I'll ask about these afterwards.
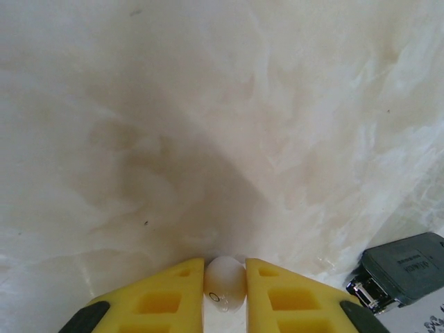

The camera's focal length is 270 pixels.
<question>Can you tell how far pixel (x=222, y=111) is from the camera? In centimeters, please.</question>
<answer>6.7 cm</answer>
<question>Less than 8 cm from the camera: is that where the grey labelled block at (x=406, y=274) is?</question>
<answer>no</answer>
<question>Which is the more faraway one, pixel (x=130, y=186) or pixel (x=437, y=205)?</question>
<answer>pixel (x=437, y=205)</answer>
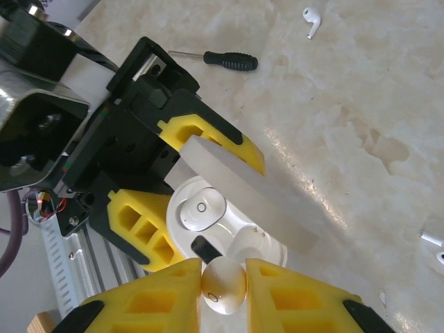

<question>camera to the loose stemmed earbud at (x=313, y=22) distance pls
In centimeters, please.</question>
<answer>30.1 cm</answer>
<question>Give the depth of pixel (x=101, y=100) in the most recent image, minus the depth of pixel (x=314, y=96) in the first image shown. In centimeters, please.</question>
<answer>5.8 cm</answer>
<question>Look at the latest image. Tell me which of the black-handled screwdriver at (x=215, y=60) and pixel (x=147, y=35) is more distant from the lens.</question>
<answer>pixel (x=147, y=35)</answer>
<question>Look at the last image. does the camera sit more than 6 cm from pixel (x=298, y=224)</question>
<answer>yes</answer>
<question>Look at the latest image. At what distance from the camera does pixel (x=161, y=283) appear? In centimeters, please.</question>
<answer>7.3 cm</answer>
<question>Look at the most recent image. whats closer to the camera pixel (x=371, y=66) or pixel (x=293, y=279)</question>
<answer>pixel (x=293, y=279)</answer>
